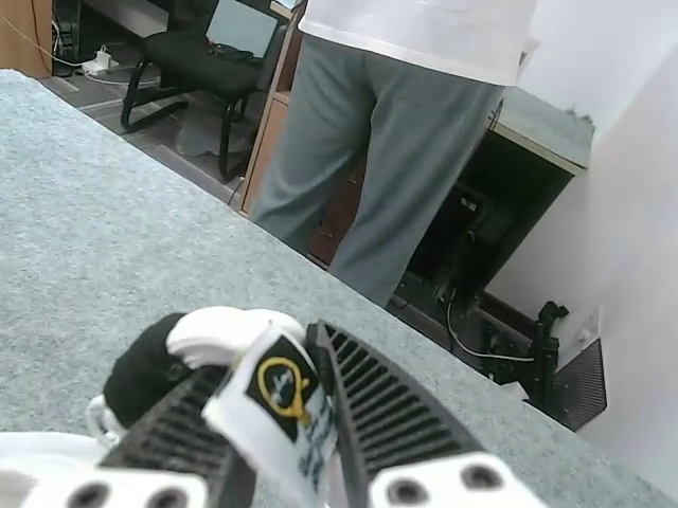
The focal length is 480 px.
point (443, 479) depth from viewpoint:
0.078 meters
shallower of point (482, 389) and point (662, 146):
point (482, 389)
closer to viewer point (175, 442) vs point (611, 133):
point (175, 442)
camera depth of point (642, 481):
0.520 meters
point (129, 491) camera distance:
0.072 meters
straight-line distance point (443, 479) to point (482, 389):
0.494 meters
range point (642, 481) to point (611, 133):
1.306 meters
